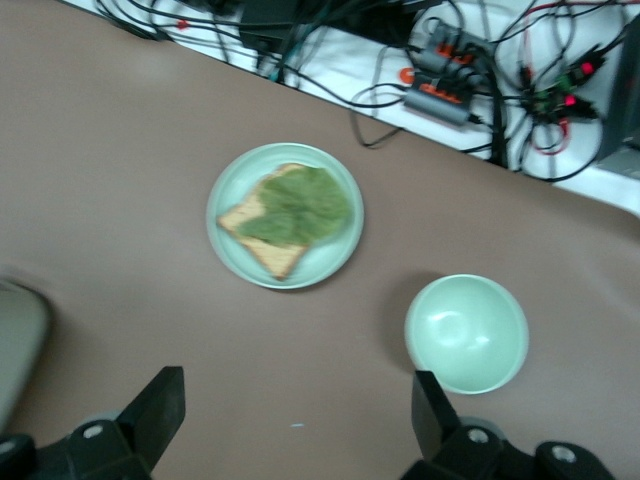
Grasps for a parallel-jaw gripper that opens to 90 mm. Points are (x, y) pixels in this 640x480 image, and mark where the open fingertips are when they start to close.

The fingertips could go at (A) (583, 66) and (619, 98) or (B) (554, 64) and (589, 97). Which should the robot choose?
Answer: B

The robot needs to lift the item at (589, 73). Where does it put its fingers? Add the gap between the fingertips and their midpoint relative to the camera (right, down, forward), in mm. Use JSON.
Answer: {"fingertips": [[562, 64], [589, 89]], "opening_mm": 54, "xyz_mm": [372, -247, 566]}

